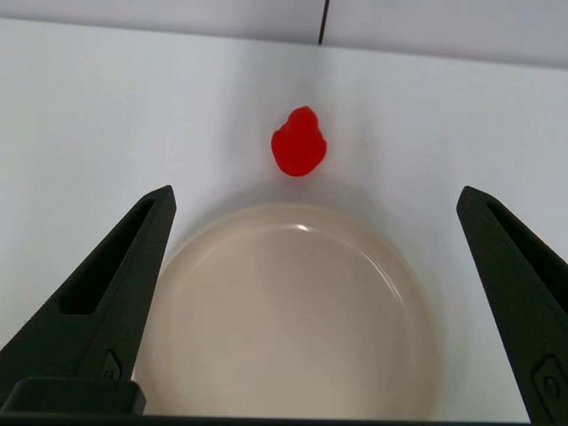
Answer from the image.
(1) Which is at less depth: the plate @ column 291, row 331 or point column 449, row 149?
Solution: plate @ column 291, row 331
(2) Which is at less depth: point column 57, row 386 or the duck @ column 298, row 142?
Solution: point column 57, row 386
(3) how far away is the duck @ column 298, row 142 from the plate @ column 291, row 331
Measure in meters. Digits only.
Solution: 0.150
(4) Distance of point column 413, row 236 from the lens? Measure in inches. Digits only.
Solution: 12.9
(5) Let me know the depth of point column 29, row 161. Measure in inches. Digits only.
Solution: 13.0
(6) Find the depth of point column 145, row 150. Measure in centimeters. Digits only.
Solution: 33.9
